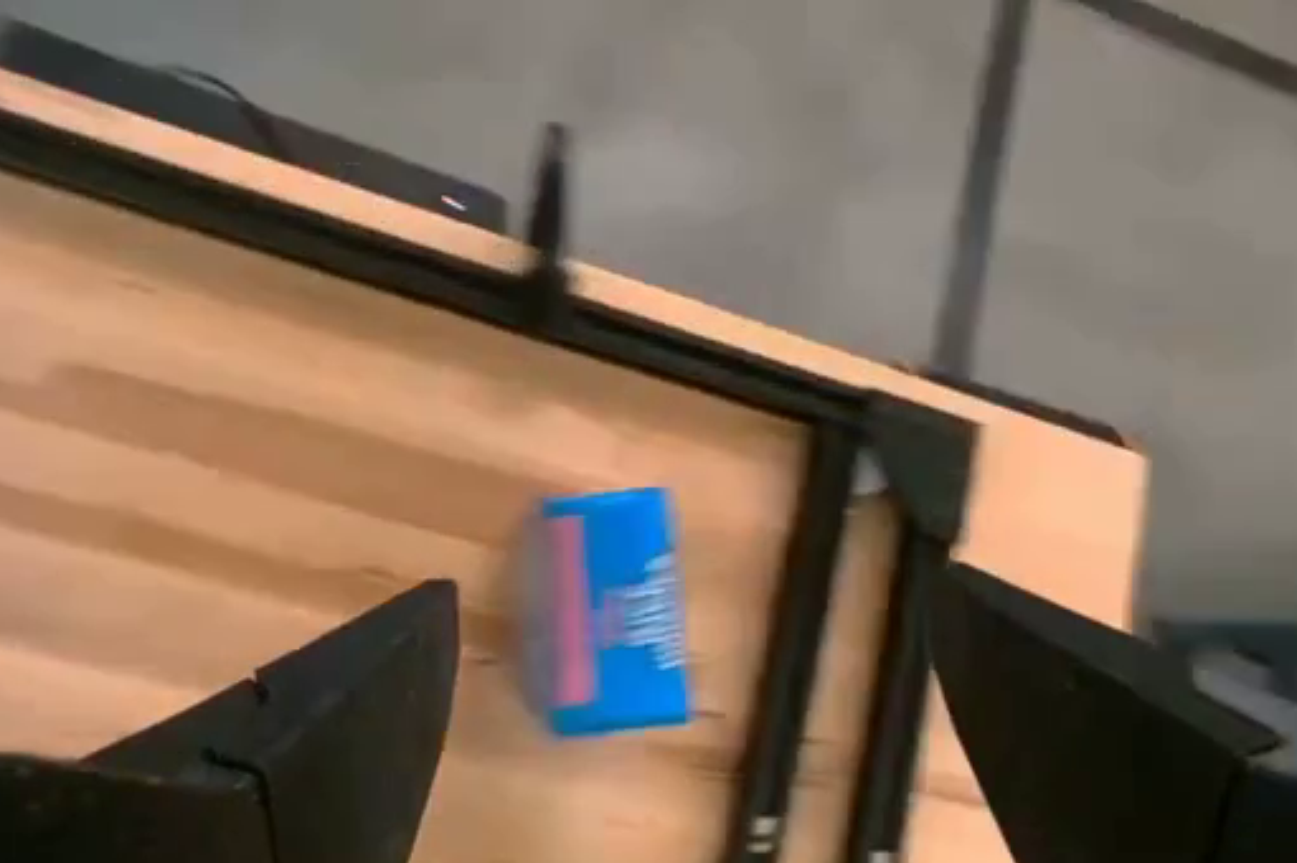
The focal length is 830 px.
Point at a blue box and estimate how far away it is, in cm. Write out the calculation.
Pixel: (607, 676)
Edges: (592, 495), (610, 730)
Size in pixels = √((610 - 592)² + (730 - 495)²) = 236 px
True size ≈ 6.9 cm
Distance from the camera = focal length · true size / size in pixels = 830 · 6.9 / 236 = 24.3 cm
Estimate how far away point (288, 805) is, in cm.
6.2
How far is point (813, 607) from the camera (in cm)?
37.7
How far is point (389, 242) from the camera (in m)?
0.363
